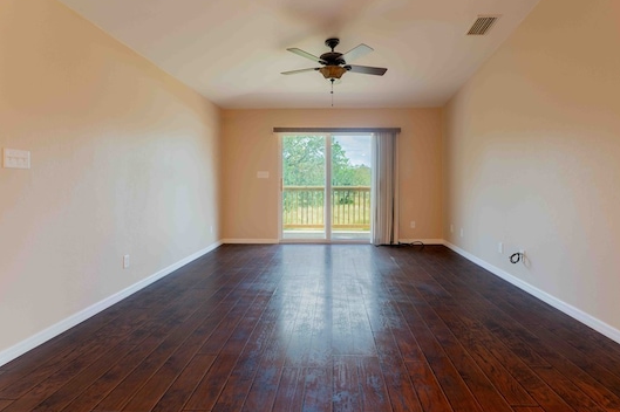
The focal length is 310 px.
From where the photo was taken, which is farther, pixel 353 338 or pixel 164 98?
pixel 164 98

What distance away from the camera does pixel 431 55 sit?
339cm

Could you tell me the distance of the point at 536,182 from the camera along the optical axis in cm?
273

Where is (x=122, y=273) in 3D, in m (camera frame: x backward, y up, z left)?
(-3.05, -0.62, 1.71)

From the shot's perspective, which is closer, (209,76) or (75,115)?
(75,115)

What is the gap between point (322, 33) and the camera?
2.94 metres

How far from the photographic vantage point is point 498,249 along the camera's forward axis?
3.44 meters

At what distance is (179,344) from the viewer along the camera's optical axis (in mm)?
2151

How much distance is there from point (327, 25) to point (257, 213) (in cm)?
358

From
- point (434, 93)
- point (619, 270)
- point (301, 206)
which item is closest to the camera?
point (619, 270)

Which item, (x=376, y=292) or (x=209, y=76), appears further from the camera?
(x=209, y=76)

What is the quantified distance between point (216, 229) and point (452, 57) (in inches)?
172

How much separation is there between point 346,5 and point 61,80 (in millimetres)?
2221

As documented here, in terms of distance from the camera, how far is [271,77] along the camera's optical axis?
160 inches

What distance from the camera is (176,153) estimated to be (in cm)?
401

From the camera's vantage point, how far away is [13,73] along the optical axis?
6.56 feet

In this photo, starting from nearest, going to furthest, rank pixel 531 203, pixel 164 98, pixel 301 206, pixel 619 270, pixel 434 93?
pixel 619 270 < pixel 531 203 < pixel 164 98 < pixel 434 93 < pixel 301 206

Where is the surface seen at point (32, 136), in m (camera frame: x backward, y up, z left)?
(-2.14, 0.46, 1.78)

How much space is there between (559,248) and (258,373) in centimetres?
251

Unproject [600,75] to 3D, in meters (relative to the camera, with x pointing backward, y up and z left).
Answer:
(-1.98, 0.91, -2.02)

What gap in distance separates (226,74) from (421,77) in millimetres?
2527

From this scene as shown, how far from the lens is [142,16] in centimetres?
262

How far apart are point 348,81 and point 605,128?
290 centimetres
